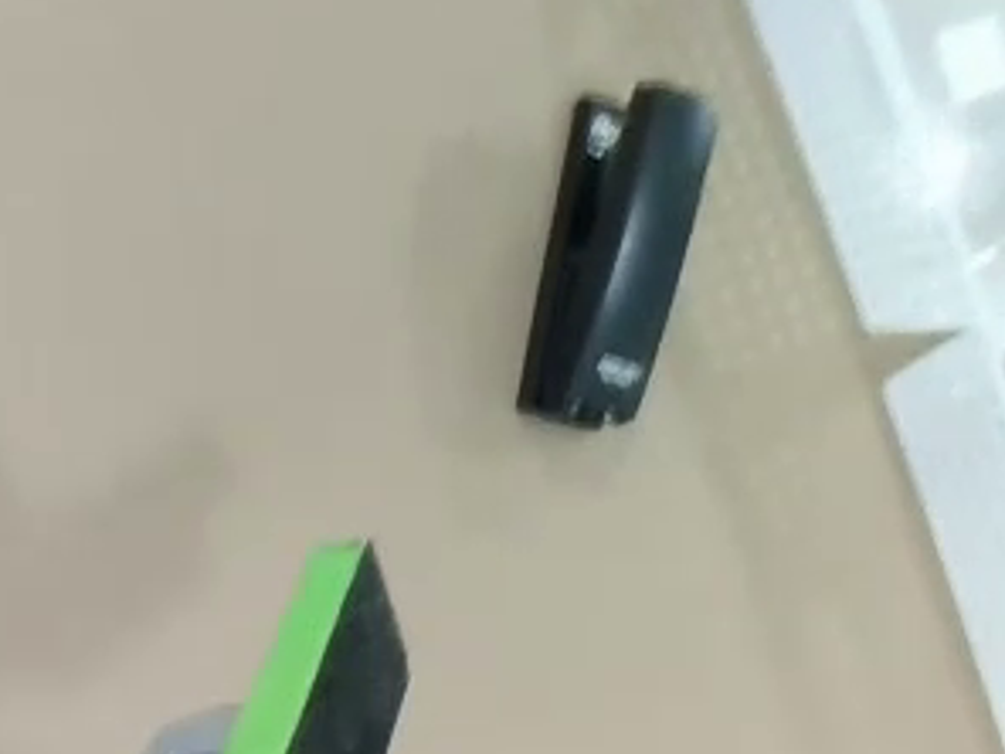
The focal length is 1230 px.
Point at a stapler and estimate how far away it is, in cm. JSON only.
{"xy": [616, 256], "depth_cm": 40.0}
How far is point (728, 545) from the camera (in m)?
0.454
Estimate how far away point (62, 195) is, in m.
0.349
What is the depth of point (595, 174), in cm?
43.4
